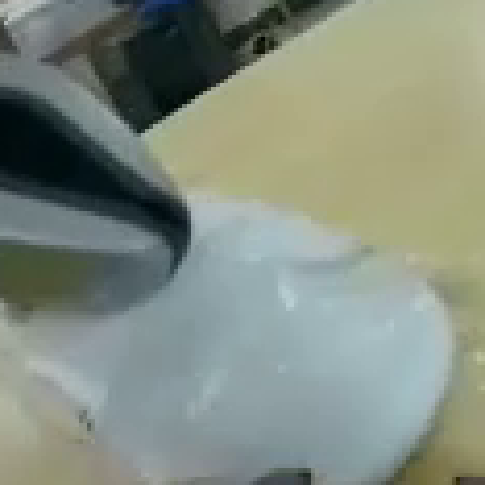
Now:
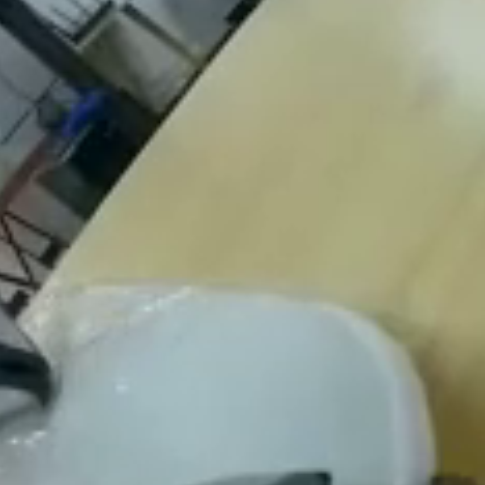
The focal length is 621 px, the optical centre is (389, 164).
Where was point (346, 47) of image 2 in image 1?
out of view
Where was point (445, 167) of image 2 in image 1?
out of view
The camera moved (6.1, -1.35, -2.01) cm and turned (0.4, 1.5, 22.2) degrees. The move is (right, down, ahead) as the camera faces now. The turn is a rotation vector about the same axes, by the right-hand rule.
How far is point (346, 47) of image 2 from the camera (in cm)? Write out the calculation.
Same point in image 1: out of view, so can't triangulate
Estimated depth ≈ 38.3 cm
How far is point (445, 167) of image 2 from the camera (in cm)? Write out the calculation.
Same point in image 1: out of view, so can't triangulate
Estimated depth ≈ 23.3 cm
